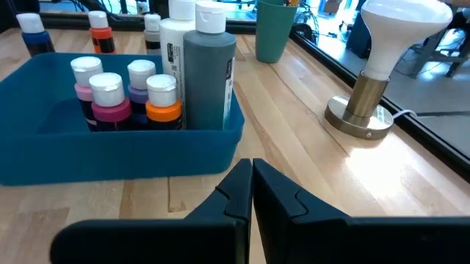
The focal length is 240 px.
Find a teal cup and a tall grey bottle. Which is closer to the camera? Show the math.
Teal cup: pixel (275, 18), depth ~ 48.0 cm
Tall grey bottle: pixel (209, 43), depth ~ 20.3 cm
Depths: 20.3 < 48.0
Closer: tall grey bottle
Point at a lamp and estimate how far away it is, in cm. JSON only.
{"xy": [402, 21], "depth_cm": 25.6}
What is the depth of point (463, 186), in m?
0.288
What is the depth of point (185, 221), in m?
0.035
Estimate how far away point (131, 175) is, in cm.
24.7
